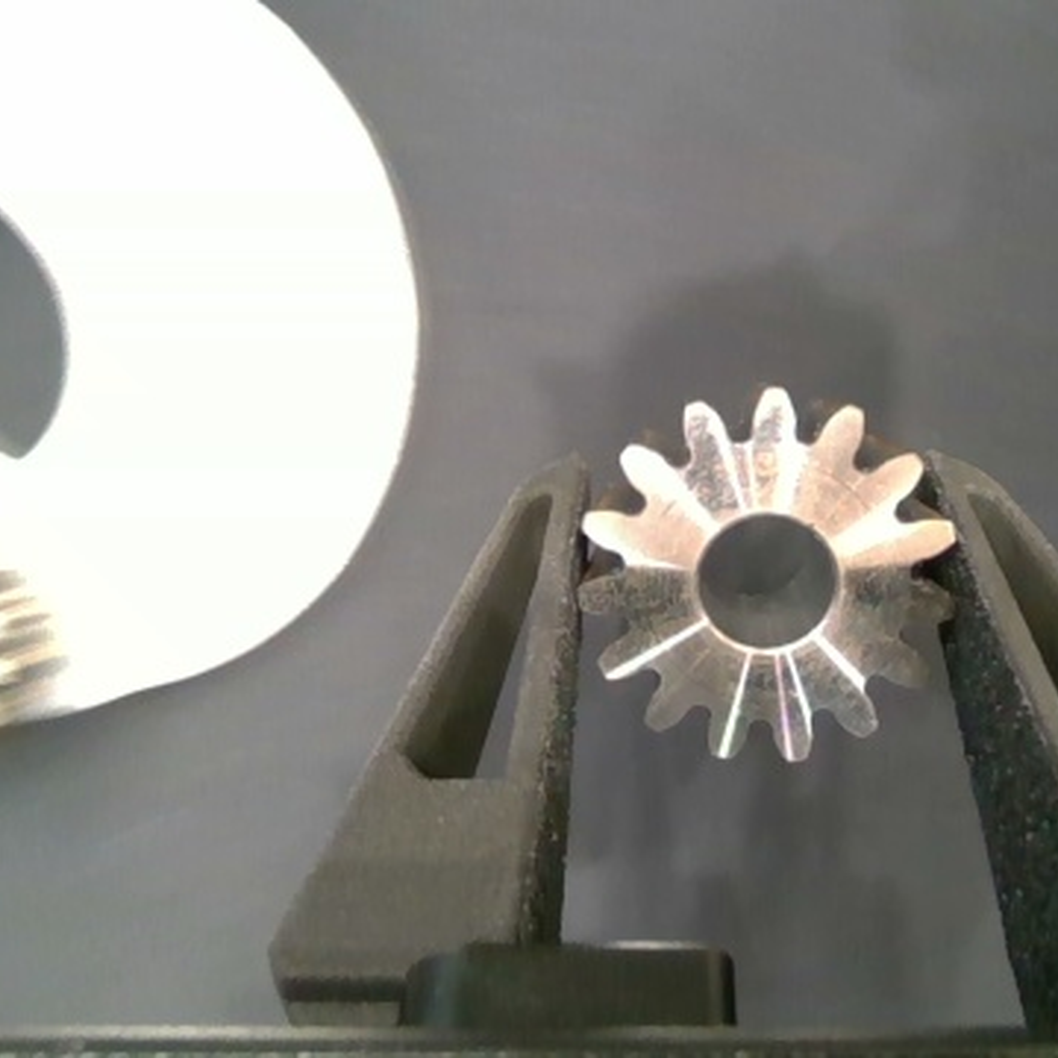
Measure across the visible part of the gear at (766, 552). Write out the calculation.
Real size ≈ 3.6 cm
Endpoints: (760, 717), (774, 388)
Apparent size = √((774 − 760)² + (717 − 388)²) = 329 px
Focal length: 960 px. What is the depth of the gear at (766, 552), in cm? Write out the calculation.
Depth = focal length × real size ÷ apparent size = 960 × 3.6 ÷ 329 = 10.5 cm
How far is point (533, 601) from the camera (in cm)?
9.4
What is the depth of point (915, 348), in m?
0.162
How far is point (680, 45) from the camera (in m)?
0.158
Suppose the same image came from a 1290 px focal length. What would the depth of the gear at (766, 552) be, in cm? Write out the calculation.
Depth = focal length × real size ÷ apparent size = 1290 × 3.6 ÷ 329 = 14.1 cm
